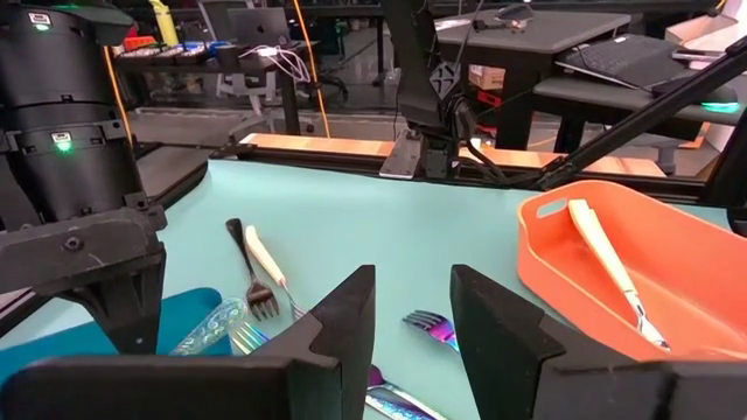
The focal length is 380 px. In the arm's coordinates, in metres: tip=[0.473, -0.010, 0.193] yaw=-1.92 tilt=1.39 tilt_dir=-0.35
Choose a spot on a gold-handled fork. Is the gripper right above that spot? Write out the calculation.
Gold-handled fork: pixel (613, 263)
Spot straight below the gripper: below the picture
Gap right in the picture ≈ 0.209 m
Gap up in the picture ≈ 0.195 m
Picture right, in the arm's axes = (cos(yaw), sin(yaw)) = (cos(-1.92), sin(-1.92)) = (-0.342, -0.940)
Picture up, in the arm's axes = (-sin(yaw), cos(yaw)) = (0.940, -0.342)
Move = gap right × picture right + gap up × picture up = 0.209 × (-0.342, -0.940) + 0.195 × (0.940, -0.342) = (0.112, -0.263) m
Goal = tip + move = (0.473, -0.010) + (0.112, -0.263) = (0.585, -0.273) m
Distance to move = √(0.112² + (-0.263)²) = 0.286 m
Lined up (within 0.02 m)? 0.286 ≥ 0.02, so no
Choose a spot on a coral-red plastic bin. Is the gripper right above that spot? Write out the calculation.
Coral-red plastic bin: pixel (560, 250)
Spot straight below the gripper: below the picture
Gap right in the picture ≈ 0.190 m
Gap up in the picture ≈ 0.253 m
Picture right, in the arm's axes = (cos(yaw), sin(yaw)) = (cos(-1.92), sin(-1.92)) = (-0.342, -0.940)
Picture up, in the arm's axes = (-sin(yaw), cos(yaw)) = (0.940, -0.342)
Move = gap right × picture right + gap up × picture up = 0.190 × (-0.342, -0.940) + 0.253 × (0.940, -0.342) = (0.173, -0.265) m
Goal = tip + move = (0.473, -0.010) + (0.173, -0.265) = (0.646, -0.275) m
Distance to move = √(0.173² + (-0.265)²) = 0.316 m
Lined up (within 0.02 m)? 0.316 ≥ 0.02, so no
